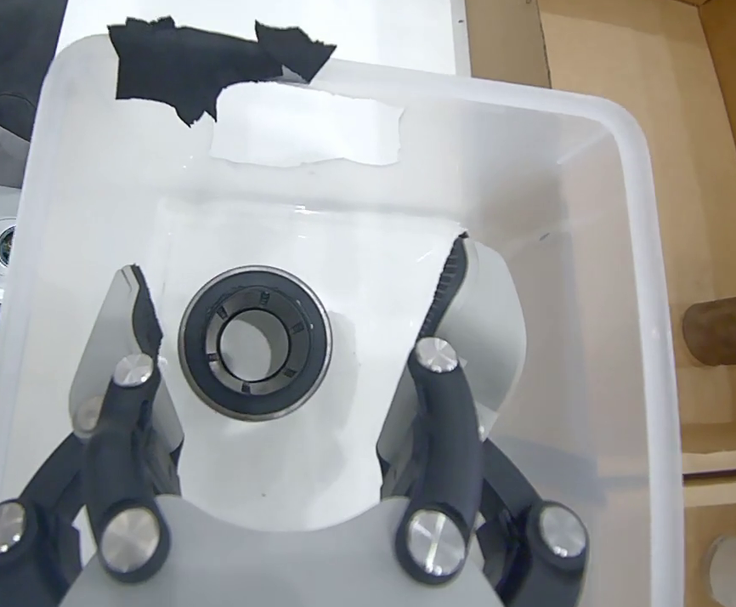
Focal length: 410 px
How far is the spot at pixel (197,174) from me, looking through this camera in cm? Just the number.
18.3
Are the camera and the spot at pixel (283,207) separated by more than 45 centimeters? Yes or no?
No
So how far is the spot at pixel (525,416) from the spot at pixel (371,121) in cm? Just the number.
13.9
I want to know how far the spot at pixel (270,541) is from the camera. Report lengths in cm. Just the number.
6.0
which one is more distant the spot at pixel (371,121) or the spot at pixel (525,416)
spot at pixel (525,416)
